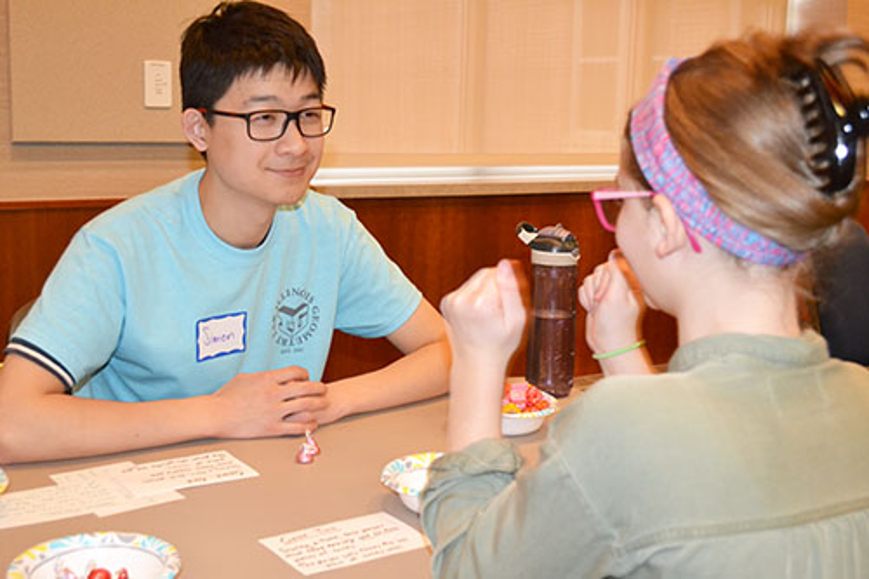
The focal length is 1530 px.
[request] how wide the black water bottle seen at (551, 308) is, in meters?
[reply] 0.065 meters.
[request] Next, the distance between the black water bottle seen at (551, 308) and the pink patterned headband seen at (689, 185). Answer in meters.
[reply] 0.899 meters.
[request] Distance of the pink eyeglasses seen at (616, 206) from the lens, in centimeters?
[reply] 143.2 centimeters.
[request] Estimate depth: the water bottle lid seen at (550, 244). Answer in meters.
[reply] 2.184 meters.
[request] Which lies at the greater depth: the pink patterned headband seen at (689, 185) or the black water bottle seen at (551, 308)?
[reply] The black water bottle.
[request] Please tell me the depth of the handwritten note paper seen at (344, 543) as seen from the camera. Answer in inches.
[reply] 61.8 inches.
